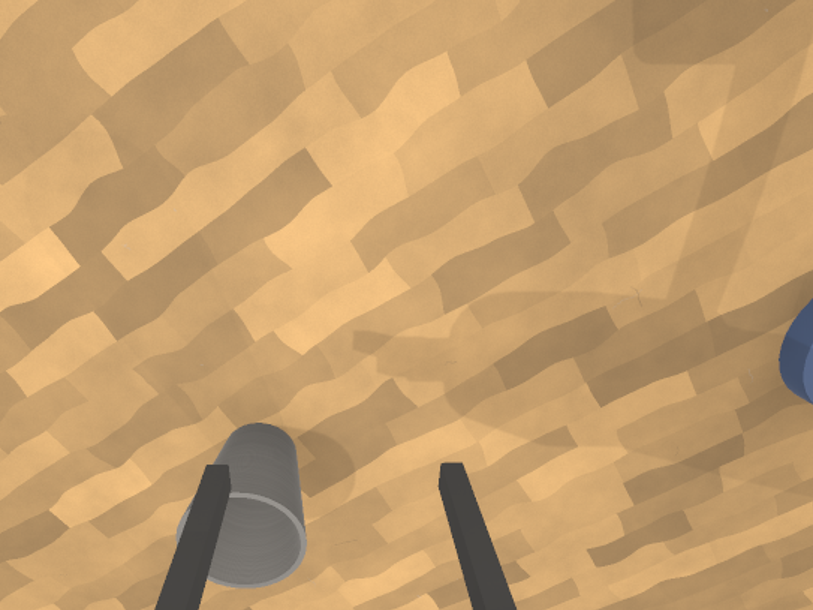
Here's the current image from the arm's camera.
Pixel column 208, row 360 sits 6.2 inches from the gripper's fingertips.
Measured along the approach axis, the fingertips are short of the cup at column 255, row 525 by 3.8 inches.
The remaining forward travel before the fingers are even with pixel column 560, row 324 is 5.4 inches.
